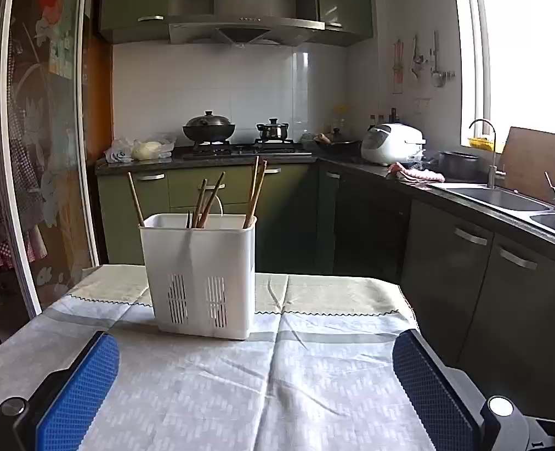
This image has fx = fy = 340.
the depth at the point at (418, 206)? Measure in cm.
110.8 cm
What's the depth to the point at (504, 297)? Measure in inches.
29.1 in
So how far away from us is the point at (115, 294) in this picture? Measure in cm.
53.4 cm
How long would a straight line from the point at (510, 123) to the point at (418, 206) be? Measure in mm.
803 mm
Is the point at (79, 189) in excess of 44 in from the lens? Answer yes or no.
Yes
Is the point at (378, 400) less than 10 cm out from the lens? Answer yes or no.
No
